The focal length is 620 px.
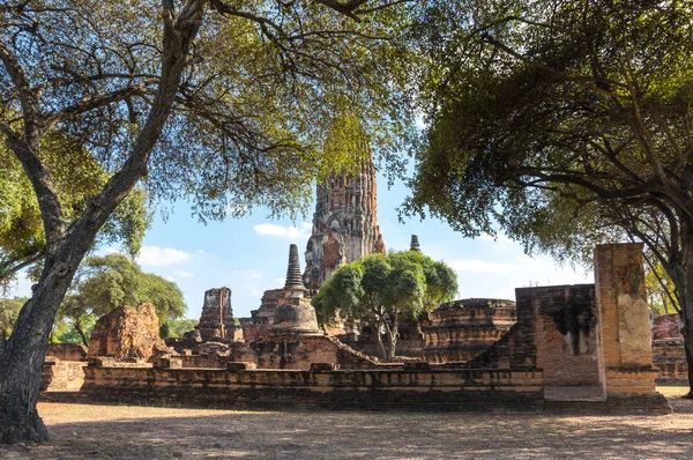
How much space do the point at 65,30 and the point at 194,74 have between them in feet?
7.23

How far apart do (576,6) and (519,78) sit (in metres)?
1.31

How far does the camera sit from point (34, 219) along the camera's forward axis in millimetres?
19172

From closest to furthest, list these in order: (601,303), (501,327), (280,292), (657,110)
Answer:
(657,110) → (601,303) → (501,327) → (280,292)

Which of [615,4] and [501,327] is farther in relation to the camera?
[501,327]

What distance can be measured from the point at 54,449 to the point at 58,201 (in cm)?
302

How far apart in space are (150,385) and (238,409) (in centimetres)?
256

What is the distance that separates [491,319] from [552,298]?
722 centimetres

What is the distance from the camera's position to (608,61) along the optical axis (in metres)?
9.62

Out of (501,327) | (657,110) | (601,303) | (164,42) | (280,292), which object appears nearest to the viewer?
(164,42)

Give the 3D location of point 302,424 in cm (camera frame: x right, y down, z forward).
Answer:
(-71, 309, 984)

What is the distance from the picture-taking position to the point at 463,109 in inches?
399

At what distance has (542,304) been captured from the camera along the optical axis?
15945 millimetres

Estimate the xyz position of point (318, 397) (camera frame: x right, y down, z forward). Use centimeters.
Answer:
(-57, 335, 1245)

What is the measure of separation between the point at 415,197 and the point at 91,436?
22.9ft

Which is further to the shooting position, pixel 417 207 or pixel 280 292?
pixel 280 292

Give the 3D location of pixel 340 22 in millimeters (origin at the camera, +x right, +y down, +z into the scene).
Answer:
(-103, -3377, 10094)

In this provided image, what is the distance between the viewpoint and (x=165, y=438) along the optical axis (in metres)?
7.92

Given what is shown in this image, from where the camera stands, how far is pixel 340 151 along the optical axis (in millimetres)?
11195

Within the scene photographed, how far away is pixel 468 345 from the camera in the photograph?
875 inches

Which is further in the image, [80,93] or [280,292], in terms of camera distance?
[280,292]

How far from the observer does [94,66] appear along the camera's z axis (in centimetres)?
1099

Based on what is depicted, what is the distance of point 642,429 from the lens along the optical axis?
9016 mm
